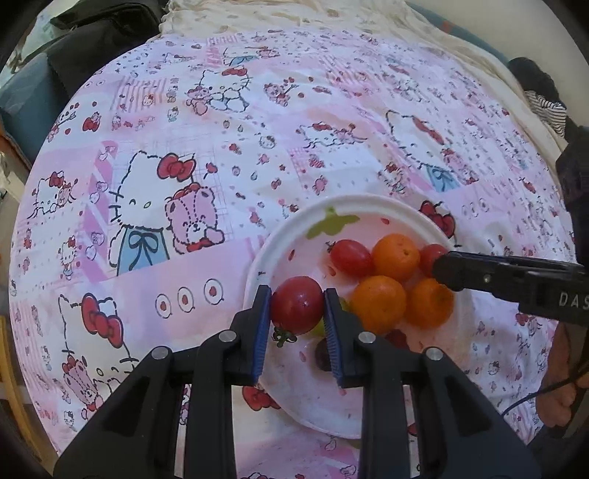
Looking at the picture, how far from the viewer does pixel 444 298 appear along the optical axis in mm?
146

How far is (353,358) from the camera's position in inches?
2.79

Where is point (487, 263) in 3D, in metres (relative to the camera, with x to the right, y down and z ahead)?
(0.108, 0.015, 0.094)

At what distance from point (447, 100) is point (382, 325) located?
1.516ft

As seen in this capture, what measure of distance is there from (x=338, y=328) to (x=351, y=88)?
13.27 inches

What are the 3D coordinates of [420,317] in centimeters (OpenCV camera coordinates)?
(9.8, 6.4, 15.1)

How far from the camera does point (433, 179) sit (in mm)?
225

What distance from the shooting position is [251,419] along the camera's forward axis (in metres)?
0.117

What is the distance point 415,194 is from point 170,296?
23.7 centimetres

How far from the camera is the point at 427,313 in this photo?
147 millimetres

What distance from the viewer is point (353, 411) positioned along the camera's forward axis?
12.5cm

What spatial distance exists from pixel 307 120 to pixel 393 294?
0.214 metres

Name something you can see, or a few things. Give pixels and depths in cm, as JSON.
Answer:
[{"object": "white plate", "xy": [279, 235], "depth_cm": 17.0}, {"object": "red tomato", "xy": [296, 304], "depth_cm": 10.6}, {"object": "pink cartoon-cat sheet", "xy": [183, 110], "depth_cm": 22.5}]

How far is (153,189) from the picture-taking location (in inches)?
6.96

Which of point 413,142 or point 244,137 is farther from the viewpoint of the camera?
point 413,142

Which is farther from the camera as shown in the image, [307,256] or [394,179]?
[394,179]

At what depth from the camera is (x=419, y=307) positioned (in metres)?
0.152
